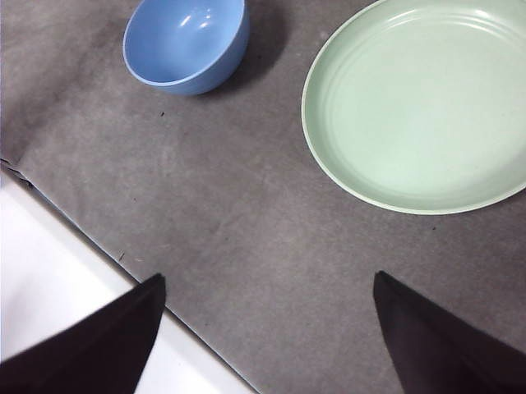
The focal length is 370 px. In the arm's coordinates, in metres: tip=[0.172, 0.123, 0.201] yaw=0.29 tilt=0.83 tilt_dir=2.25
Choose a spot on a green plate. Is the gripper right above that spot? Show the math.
Green plate: pixel (420, 102)
Where the gripper would land: (360, 319)
Offset right in the image ~ 0.064 m
Offset up in the image ~ 0.172 m
Image right, in the arm's axes = (cos(yaw), sin(yaw)) = (cos(0.29), sin(0.29)) = (0.958, 0.286)
Image up, in the arm's axes = (-sin(yaw), cos(yaw)) = (-0.286, 0.958)
Move = offset right * image right + offset up * image up = 0.064 * (0.958, 0.286) + 0.172 * (-0.286, 0.958) = (0.012, 0.183) m
Target = tip + move = (0.172, 0.123) + (0.012, 0.183) = (0.184, 0.306) m
Length of the move = sqrt(0.012**2 + 0.183**2) = 0.183 m
Lined up (within 0.02 m)? 0.183 >= 0.02, so no
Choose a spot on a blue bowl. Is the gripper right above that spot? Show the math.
Blue bowl: pixel (185, 42)
Where the gripper would land: (360, 319)
Offset right in the image ~ -0.166 m
Offset up in the image ~ 0.297 m
Image right, in the arm's axes = (cos(yaw), sin(yaw)) = (cos(0.29), sin(0.29)) = (0.958, 0.286)
Image up, in the arm's axes = (-sin(yaw), cos(yaw)) = (-0.286, 0.958)
Move = offset right * image right + offset up * image up = -0.166 * (0.958, 0.286) + 0.297 * (-0.286, 0.958) = (-0.244, 0.237) m
Target = tip + move = (0.172, 0.123) + (-0.244, 0.237) = (-0.072, 0.360) m
Length of the move = sqrt((-0.244)**2 + 0.237**2) = 0.340 m
Lined up (within 0.02 m)? 0.340 >= 0.02, so no
